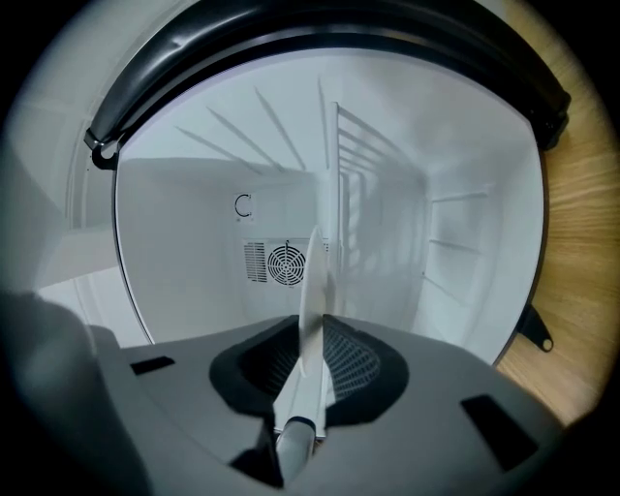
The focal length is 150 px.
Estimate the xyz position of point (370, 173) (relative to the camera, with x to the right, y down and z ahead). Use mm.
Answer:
(101, -123, 222)

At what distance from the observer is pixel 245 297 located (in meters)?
0.318

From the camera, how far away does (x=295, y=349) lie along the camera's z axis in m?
0.093

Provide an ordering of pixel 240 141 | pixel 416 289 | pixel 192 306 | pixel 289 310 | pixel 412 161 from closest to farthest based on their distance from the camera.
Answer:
pixel 240 141 < pixel 412 161 < pixel 192 306 < pixel 416 289 < pixel 289 310

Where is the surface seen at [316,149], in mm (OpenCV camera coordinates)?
(7, -116, 156)

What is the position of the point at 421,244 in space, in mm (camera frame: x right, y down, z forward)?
(194, -4, 221)

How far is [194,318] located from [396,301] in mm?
378

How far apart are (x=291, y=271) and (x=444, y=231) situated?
0.273 meters

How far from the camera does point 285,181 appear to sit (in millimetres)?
253

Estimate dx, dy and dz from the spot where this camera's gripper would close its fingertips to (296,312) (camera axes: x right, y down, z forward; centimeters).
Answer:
(-2.4, 9.2, 20.0)

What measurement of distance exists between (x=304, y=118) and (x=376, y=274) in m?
0.267

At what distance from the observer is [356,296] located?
0.927ft

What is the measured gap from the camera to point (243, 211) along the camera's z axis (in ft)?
0.913

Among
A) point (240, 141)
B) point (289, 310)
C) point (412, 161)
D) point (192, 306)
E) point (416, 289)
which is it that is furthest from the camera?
point (289, 310)

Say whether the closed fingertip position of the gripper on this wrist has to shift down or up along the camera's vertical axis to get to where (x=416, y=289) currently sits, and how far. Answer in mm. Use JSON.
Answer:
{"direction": "down", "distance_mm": 27}

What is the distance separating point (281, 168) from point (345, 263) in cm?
20.2

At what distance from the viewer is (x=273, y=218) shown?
274 millimetres

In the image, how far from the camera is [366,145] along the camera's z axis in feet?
0.441

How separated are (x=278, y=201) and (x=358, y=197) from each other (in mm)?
147

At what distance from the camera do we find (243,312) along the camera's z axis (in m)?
0.326

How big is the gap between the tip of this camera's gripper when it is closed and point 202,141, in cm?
18.7

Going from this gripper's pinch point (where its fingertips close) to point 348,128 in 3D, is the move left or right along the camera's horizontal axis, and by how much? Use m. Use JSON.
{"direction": "right", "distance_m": 0.040}

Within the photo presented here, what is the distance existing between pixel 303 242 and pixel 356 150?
0.177 metres

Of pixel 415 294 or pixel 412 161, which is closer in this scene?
pixel 412 161

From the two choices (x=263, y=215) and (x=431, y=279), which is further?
(x=263, y=215)

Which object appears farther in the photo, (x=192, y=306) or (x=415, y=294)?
(x=415, y=294)

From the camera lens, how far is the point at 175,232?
16.9cm
